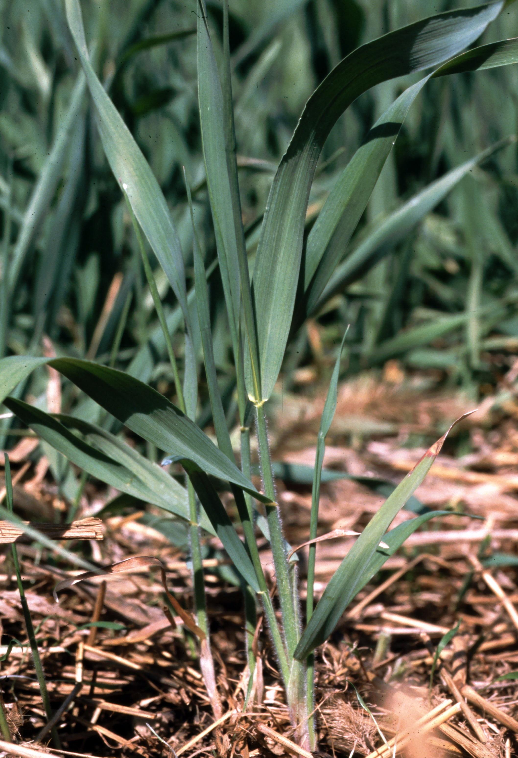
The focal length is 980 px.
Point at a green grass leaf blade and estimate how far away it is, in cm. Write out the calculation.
Pixel: (315, 519)
Edge pixels: (311, 743), (345, 334)
Size in the image = sqrt((345 - 311)^2 + (743 - 334)^2) = 410 px
True size ≈ 13.5 cm
Distance from the camera = focal length * true size / size in the image = 980 * 13.5 / 410 = 32.3 cm
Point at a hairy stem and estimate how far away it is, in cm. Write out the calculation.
Pixel: (277, 539)
Edge pixels: (257, 407), (291, 655)
Size in the image = sqrt((291 - 257)^2 + (655 - 407)^2) = 250 px
True size ≈ 8.2 cm
Distance from the camera = focal length * true size / size in the image = 980 * 8.2 / 250 = 32.1 cm
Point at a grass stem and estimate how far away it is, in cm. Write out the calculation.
Pixel: (27, 618)
Edge pixels: (7, 455), (57, 748)
Size in the image = sqrt((57 - 7)^2 + (748 - 455)^2) = 297 px
True size ≈ 9.8 cm
Distance from the camera = focal length * true size / size in the image = 980 * 9.8 / 297 = 32.3 cm
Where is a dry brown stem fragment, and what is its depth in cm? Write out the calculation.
Pixel: (464, 706)
Edge pixels: (442, 671), (485, 742)
Size in the image = sqrt((485 - 442)^2 + (742 - 671)^2) = 83 px
True size ≈ 2.9 cm
Distance from the camera = focal length * true size / size in the image = 980 * 2.9 / 83 = 34.2 cm
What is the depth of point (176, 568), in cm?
43.3
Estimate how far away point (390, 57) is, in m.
0.299
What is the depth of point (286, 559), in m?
0.324
